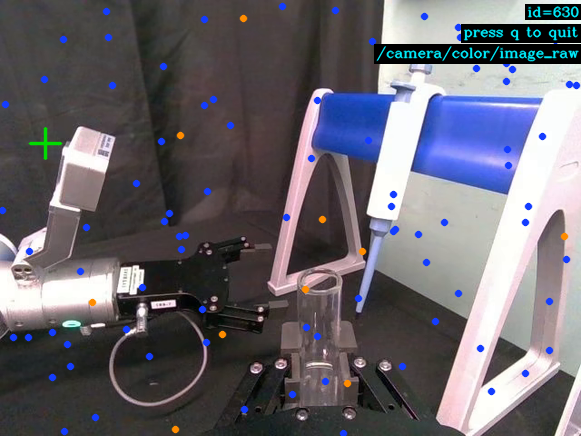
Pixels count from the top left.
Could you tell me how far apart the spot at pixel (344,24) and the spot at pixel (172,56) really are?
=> Approximately 35.7cm.
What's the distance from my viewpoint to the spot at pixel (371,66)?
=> Approximately 77.8cm.
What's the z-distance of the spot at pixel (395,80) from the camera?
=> Approximately 81.0cm.
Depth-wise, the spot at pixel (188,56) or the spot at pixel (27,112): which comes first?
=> The spot at pixel (27,112).
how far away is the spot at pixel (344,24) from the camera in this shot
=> Approximately 74.1cm.
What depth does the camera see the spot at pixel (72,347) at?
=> Approximately 41.1cm.
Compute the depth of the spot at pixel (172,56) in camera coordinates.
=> Approximately 66.0cm.
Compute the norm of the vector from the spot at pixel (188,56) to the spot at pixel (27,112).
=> Approximately 28.6cm.
